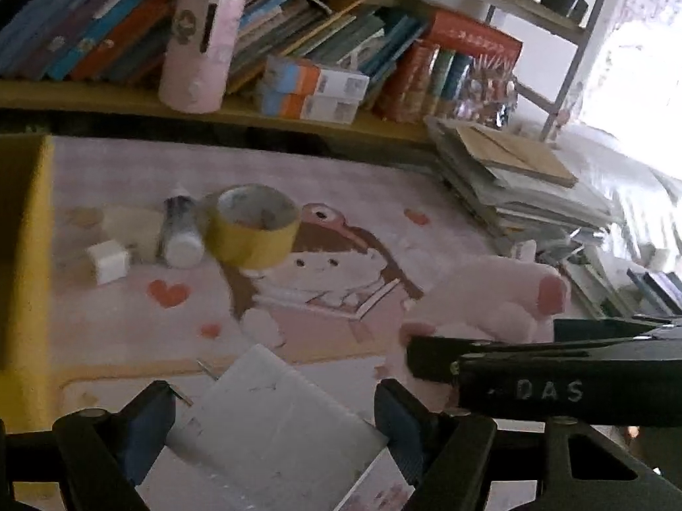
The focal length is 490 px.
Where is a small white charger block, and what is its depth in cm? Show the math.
Location: (109, 257)
Edge pixels: (104, 242), (117, 279)
Span in the image = sqrt((117 - 104)^2 + (279 - 242)^2) = 39 px
Real span: about 3.2 cm
Depth = focal length * real span / span in the image = 490 * 3.2 / 39 = 40.2 cm
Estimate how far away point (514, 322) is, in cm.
20.7
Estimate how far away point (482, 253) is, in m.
0.594
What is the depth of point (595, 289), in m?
0.559
